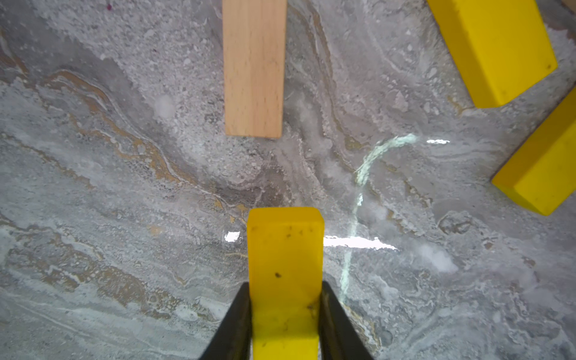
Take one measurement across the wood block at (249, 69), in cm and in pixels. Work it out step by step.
Actual size ~ 2.9 cm
Opposite edges: (223, 69), (284, 69)
Apparent size = 284 - 223 = 61 px
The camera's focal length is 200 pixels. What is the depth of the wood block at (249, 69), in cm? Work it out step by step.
Distance from the camera = focal length * actual size / apparent size = 200 * 2.9 / 61 = 9.5 cm
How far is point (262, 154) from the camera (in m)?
0.121
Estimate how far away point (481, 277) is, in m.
0.142
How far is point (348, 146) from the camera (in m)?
0.120
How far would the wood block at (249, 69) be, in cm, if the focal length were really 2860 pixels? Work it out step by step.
Distance from the camera = focal length * actual size / apparent size = 2860 * 2.9 / 61 = 136.0 cm
